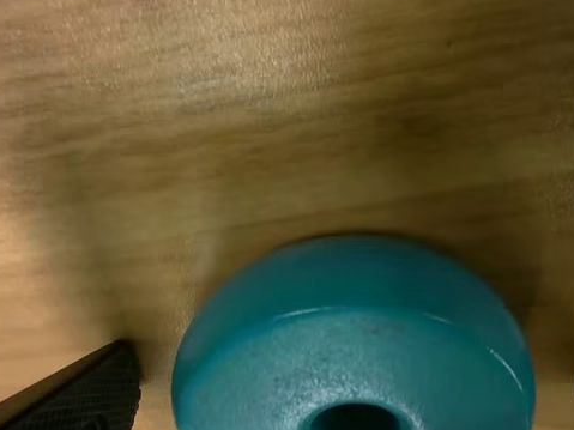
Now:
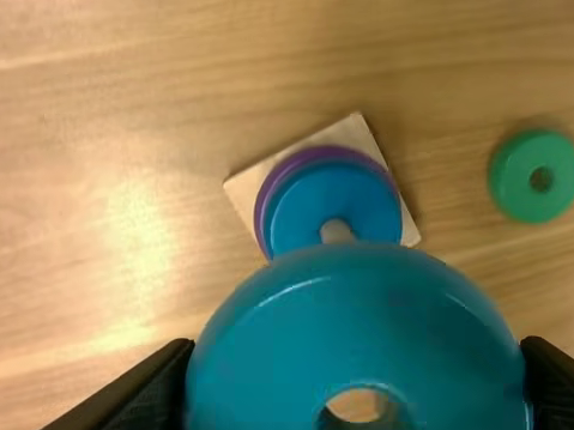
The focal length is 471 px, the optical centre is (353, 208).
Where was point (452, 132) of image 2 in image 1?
out of view
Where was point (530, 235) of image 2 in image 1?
out of view
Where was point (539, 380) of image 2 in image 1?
on the gripper
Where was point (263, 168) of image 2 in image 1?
out of view
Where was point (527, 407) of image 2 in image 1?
on the gripper
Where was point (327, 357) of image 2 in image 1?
moved
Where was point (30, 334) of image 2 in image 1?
out of view
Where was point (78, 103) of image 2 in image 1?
out of view
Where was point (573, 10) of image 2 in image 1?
out of view
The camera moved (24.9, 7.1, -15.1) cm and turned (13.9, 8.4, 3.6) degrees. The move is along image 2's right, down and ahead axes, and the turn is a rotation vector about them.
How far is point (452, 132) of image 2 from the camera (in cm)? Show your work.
Match in image 1: out of view, so can't triangulate
Estimated depth: about 28.2 cm
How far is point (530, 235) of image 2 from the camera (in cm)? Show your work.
Match in image 1: out of view, so can't triangulate
Estimated depth: about 30.8 cm
